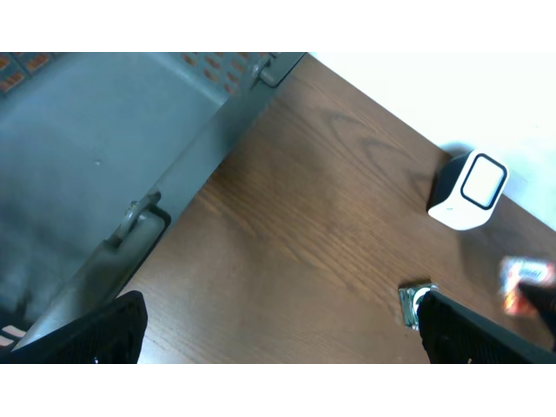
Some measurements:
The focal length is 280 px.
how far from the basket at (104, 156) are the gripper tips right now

37.4 centimeters

